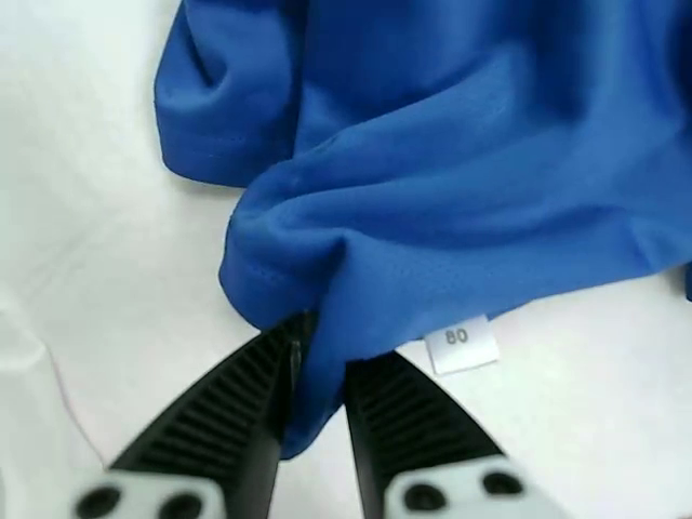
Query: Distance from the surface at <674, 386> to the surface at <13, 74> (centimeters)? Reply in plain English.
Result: A string stretched from the surface at <13, 74> to the surface at <674, 386> would measure 26.0 cm.
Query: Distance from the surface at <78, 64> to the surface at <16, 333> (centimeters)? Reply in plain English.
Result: A string stretched from the surface at <16, 333> to the surface at <78, 64> would measure 11.2 cm.
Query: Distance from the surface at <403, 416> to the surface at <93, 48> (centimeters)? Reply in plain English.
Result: A string stretched from the surface at <93, 48> to the surface at <403, 416> would measure 15.9 cm.
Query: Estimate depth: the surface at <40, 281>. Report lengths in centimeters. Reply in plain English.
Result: In camera coordinates, the surface at <40, 281> has a depth of 19.4 cm.
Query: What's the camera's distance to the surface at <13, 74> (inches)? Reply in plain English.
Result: Looking through the camera, the surface at <13, 74> is about 6.8 in away.
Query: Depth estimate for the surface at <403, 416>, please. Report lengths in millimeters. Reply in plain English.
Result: Along the camera's viewing axis, the surface at <403, 416> is 96 mm out.
